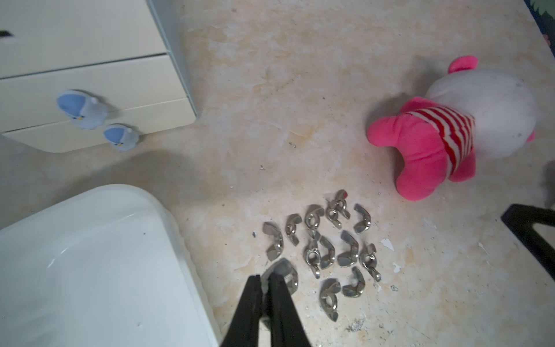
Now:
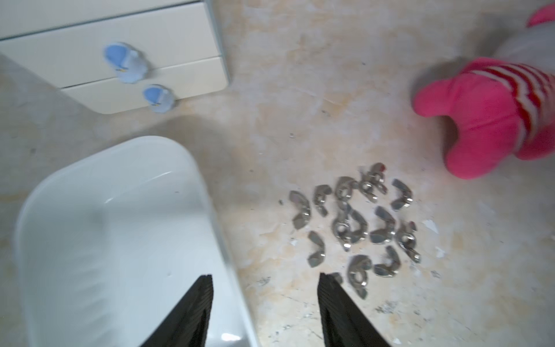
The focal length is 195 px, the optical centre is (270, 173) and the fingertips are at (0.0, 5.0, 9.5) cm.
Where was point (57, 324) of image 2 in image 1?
out of view
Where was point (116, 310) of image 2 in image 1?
out of view
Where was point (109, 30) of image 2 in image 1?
[64, 80]
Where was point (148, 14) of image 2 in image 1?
[109, 65]
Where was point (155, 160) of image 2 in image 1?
[118, 204]
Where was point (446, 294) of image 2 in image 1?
[403, 305]
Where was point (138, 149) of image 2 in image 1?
[95, 199]
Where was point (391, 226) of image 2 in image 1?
[355, 249]
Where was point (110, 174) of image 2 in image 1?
[65, 225]
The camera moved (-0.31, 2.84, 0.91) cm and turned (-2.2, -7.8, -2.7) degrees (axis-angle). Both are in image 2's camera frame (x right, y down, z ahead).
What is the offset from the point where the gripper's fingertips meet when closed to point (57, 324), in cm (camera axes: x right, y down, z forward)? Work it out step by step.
In image 1: out of view, so can't triangulate
Estimated depth ≈ 16.8 cm
Right of the camera ≈ -18.6 cm
Down from the camera ≈ 12.3 cm
From the fingertips = (right, down, depth) - fingertips = (-18.6, 12.3, 16.8) - (0.0, 5.0, 9.5) = (-18.6, 7.3, 7.3) cm
Is that point where the fingertips would close? no
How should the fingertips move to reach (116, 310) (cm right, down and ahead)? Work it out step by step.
In image 1: out of view, so can't triangulate
Estimated depth ≈ 20.9 cm
Right of the camera ≈ -16.7 cm
Down from the camera ≈ 13.9 cm
From the fingertips = (right, down, depth) - fingertips = (-16.7, 13.9, 20.9) - (0.0, 5.0, 9.5) = (-16.7, 8.9, 11.4) cm
Is that point where the fingertips would close? no
